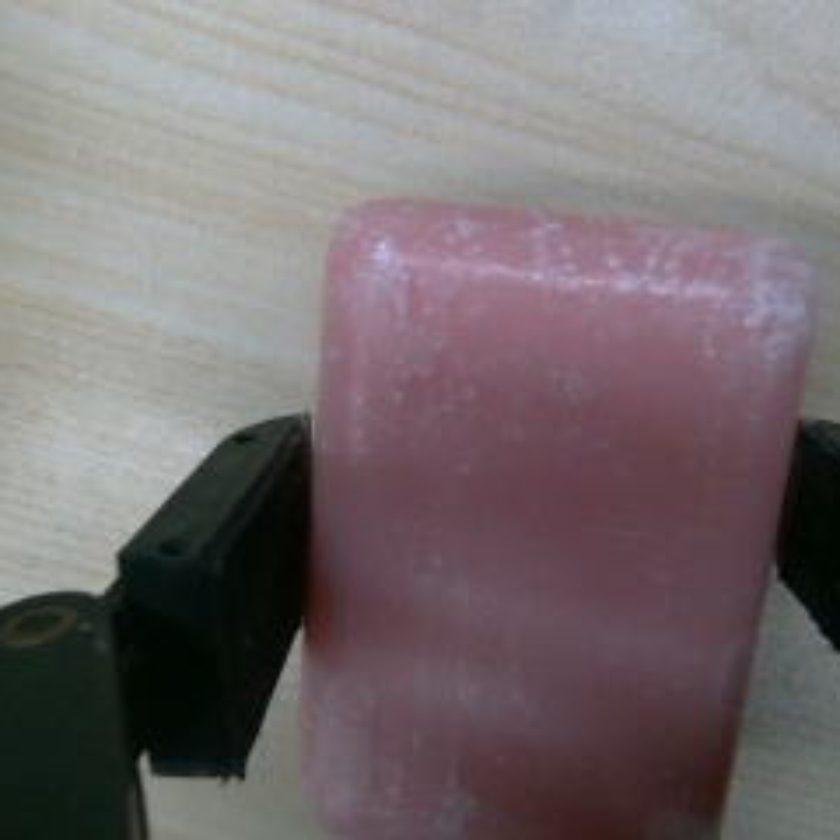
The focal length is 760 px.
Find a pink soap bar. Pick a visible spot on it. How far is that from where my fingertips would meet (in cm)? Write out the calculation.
Where the fingertips would meet: pixel (541, 463), depth ~ 11.2 cm
Pink soap bar: pixel (568, 355), depth ~ 7.1 cm
Ahead = object depth - fingertip depth = 7.1 - 11.2 = -4.1 cm
Right of the fingertips ~ -0.1 cm
Down from the fingertips ~ -1.3 cm
Straight-line distance = sqrt(ahead**2 + right**2 + down**2) = sqrt((-4.1)**2 + (-0.1)**2 + (-1.3)**2) = 4.3 cm
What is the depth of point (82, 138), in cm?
10.9
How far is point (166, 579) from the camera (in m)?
0.06
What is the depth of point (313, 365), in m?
0.11
